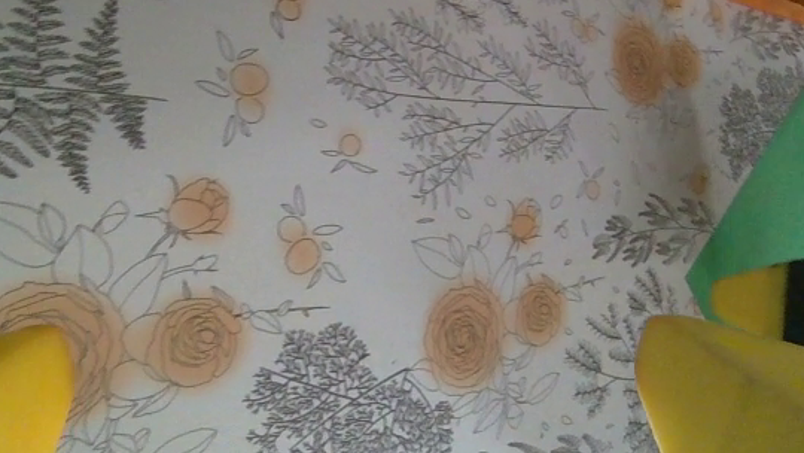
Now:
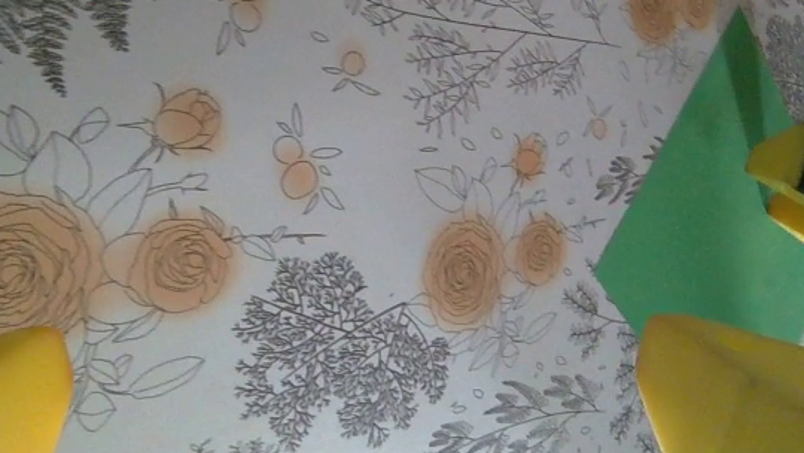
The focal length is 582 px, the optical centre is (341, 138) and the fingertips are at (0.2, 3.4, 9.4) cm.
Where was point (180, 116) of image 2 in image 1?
[192, 204]
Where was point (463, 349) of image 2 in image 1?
[467, 412]
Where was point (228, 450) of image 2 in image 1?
out of view
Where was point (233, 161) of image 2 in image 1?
[240, 242]
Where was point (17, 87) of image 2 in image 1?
[47, 187]
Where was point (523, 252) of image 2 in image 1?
[522, 314]
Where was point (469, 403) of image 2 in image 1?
out of view
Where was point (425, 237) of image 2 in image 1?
[424, 304]
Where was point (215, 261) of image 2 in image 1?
[225, 336]
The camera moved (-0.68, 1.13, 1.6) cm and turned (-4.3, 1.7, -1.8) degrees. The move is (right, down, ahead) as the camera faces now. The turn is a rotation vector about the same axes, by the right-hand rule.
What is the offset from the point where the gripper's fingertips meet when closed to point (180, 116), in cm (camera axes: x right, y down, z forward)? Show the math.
Same point in image 1: (192, 204)
Lens distortion: small
With the camera's turn undone = (192, 204) rotated by (4.3, -1.7, 1.8) degrees = (173, 155)
Disparity in y = 155 − 116 = 39 px
Pixels from centre = 155 − 138 = 17 px
Depth = (focal length × move down − pixels from centre × move ahead) / disparity = (582 × 1.13 − 17 × 1.6) / 39 = (657.66 − 27.2) / 39 = 630.46 / 39 = 16.2 cm
Right of the camera = (x − centre x) × depth / focal length = (180 − 341) × 16.2 / 582 = -4.5 cm
Down from the camera = (y − centre y) × depth / focal length = (116 − 138) × 16.2 / 582 = -0.6 cm
Offset = (right, down, depth) − fingertips = (-4.5, -0.6, 16.2) − (0.2, 3.4, 9.4) = (-4.7, -4.0, 6.8) cm
Between the fingers? no
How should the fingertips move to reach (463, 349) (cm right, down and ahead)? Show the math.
Same point in image 1: (467, 412)
Lens distortion: small
With the camera's turn undone = (467, 412) rotated by (4.3, -1.7, 1.8) degrees = (438, 362)
Disparity in x = 438 − 463 = -25 px
Pixels from centre = 438 − 341 = 97 px
Depth = (focal length × move right − pixels from centre × move ahead) / disparity = (582 × (-0.68) − 97 × 1.6) / (-25) = (-395.76 − 155.2) / (-25) = -550.96 / (-25) = 22.0 cm
Right of the camera = (x − centre x) × depth / focal length = (463 − 341) × 22.0 / 582 = 4.6 cm
Down from the camera = (y − centre y) × depth / focal length = (349 − 138) × 22.0 / 582 = 8.0 cm
Offset = (right, down, depth) − fingertips = (4.6, 8.0, 22.0) − (0.2, 3.4, 9.4) = (4.4, 4.6, 12.6) cm
Between the fingers? no
